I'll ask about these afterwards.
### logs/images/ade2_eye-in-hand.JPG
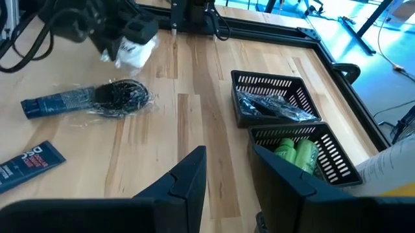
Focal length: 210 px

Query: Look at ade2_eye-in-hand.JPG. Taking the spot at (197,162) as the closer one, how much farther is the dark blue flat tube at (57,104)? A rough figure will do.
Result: roughly 24 cm
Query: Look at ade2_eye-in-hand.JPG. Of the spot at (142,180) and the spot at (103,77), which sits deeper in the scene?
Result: the spot at (103,77)
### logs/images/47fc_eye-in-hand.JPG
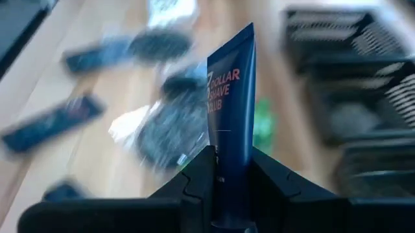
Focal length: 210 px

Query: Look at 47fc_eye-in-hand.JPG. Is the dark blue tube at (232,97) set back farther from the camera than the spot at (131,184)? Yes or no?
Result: no
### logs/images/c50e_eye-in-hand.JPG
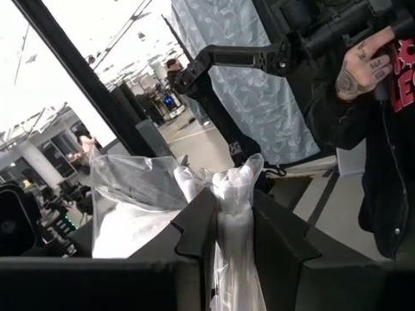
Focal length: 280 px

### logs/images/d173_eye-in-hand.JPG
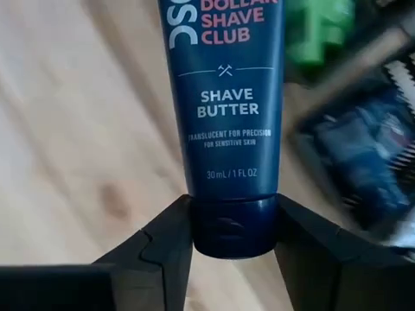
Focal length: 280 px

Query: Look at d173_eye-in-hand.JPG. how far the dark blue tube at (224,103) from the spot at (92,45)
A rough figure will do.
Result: roughly 21 cm
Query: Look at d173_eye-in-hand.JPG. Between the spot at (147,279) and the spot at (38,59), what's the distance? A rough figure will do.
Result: roughly 25 cm
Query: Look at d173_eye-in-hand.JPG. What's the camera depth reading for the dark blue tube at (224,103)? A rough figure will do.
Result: roughly 8 cm
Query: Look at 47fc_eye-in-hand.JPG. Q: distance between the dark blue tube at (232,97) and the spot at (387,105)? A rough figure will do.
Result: roughly 32 cm
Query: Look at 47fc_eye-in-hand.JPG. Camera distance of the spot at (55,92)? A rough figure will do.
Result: roughly 29 cm
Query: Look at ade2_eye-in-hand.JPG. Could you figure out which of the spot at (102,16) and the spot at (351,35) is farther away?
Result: the spot at (351,35)
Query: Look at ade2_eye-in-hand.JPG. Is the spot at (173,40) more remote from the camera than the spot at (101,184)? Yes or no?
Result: yes
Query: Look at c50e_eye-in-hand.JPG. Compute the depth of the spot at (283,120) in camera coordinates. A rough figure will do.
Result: roughly 249 cm
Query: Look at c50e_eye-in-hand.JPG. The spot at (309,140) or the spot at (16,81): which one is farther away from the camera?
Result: the spot at (16,81)
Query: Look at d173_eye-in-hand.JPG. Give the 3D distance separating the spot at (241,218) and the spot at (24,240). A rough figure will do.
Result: roughly 22 cm
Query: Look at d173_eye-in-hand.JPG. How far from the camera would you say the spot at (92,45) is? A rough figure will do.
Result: roughly 24 cm
